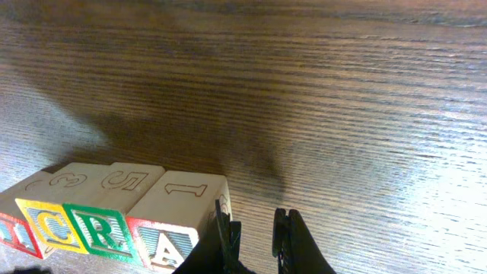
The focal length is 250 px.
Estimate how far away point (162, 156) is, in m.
0.113
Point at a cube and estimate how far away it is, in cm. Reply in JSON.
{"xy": [170, 217], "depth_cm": 8.7}
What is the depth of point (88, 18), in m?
0.093
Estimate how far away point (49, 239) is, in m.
0.115
